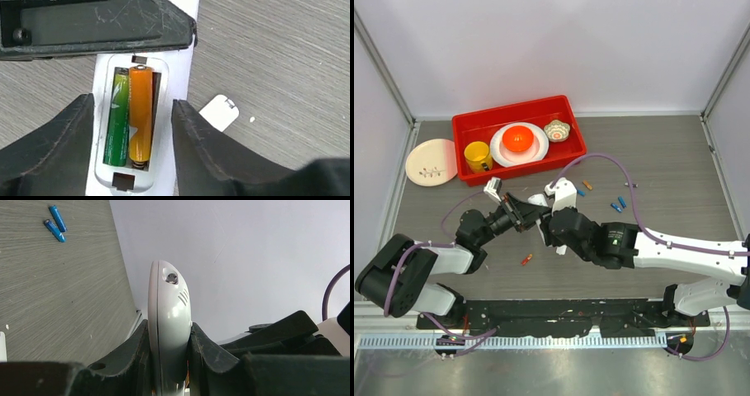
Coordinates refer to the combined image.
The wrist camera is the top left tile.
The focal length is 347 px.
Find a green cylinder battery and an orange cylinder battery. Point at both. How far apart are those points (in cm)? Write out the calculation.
Green cylinder battery: at (117, 118), depth ≈ 15.3 cm
Orange cylinder battery: at (141, 113), depth ≈ 15.1 cm
Difference in the image plane ≈ 1.1 cm
Depth difference = 15.3 - 15.1 = 0.2 cm
Straight-line distance = √(difference in the image plane² + depth difference²) = √(1.1² + 0.2²) = 1.1 cm
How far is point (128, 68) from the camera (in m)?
0.154
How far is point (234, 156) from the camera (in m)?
0.083
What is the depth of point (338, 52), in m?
0.323
